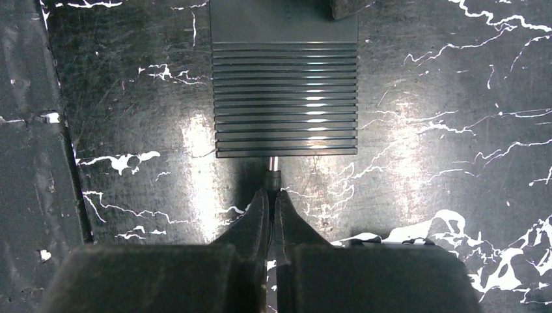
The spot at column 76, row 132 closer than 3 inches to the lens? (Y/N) N
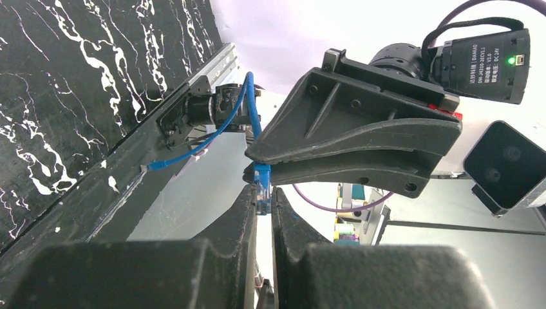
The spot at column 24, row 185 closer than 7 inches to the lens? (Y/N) N
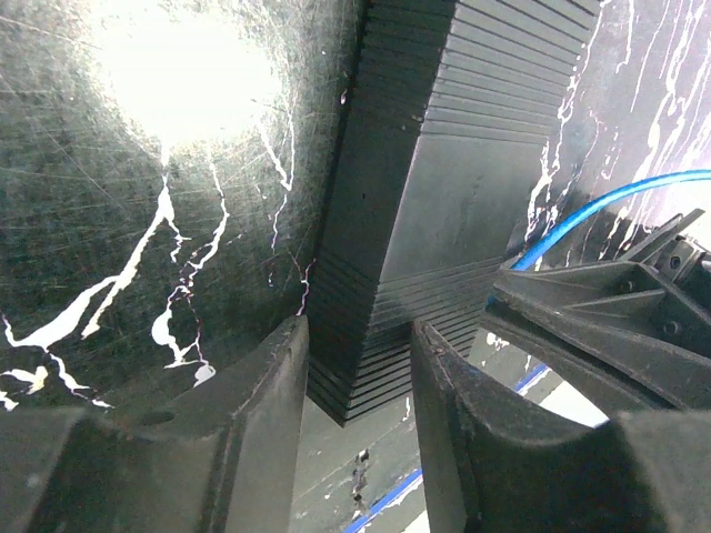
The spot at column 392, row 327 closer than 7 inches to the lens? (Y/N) Y
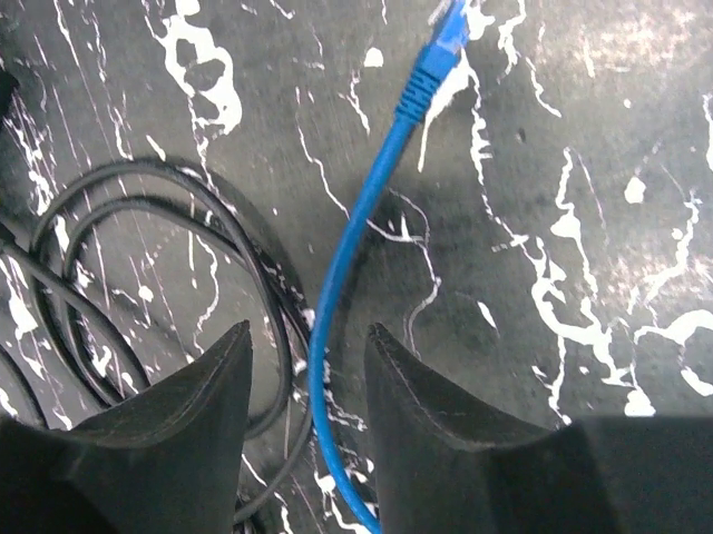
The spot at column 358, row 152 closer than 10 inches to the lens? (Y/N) Y
